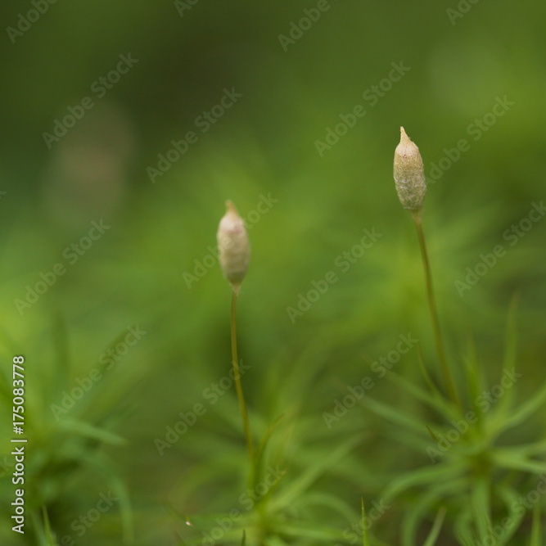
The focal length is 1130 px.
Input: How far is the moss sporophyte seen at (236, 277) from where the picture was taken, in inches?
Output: 3.2 in
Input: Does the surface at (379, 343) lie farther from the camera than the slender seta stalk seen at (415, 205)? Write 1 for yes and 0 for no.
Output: 1
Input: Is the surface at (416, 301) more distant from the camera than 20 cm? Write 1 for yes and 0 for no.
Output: 0
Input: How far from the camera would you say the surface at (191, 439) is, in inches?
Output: 3.8 in
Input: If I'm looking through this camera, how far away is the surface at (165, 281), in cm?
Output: 11.3 cm
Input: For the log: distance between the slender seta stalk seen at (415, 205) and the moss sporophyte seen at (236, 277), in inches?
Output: 0.5 in
